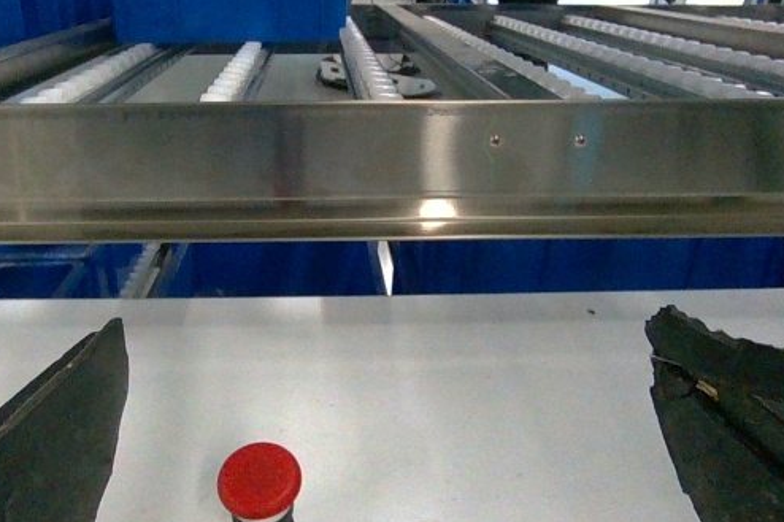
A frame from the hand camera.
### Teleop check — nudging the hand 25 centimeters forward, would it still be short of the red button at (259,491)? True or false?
False.

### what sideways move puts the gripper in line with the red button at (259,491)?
Left by 0.037 meters.

